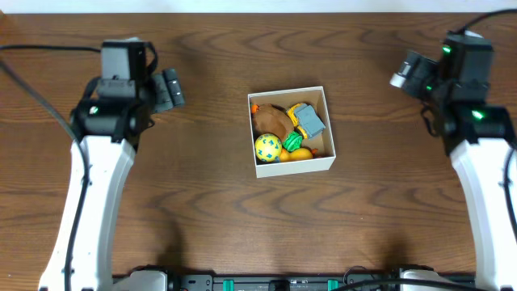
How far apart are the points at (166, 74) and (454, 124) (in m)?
0.464
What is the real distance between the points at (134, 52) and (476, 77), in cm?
47.2
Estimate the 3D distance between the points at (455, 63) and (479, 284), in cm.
29.2
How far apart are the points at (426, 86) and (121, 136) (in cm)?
48.9
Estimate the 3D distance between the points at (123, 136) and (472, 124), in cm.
44.2
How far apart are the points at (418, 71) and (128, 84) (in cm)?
47.3
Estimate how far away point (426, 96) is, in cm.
61.5
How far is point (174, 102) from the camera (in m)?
0.664
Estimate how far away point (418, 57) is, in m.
0.642
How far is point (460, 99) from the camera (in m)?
0.521
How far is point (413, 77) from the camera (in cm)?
64.0
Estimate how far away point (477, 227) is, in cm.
45.4
